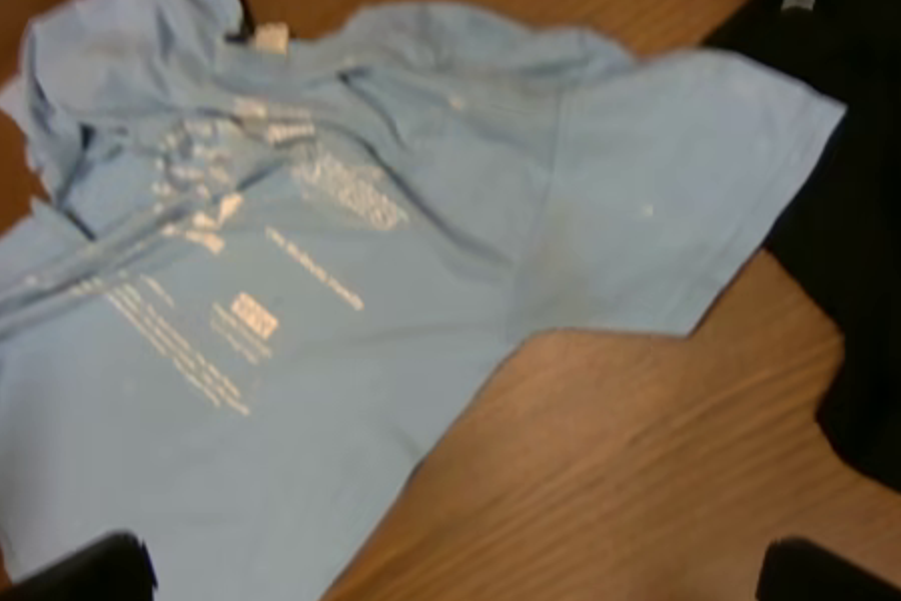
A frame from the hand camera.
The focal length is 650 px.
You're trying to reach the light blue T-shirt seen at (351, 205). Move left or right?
left
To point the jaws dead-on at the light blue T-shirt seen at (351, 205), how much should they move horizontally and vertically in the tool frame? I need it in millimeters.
78 mm to the left / 42 mm down
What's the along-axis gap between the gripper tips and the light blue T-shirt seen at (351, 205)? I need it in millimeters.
396 mm
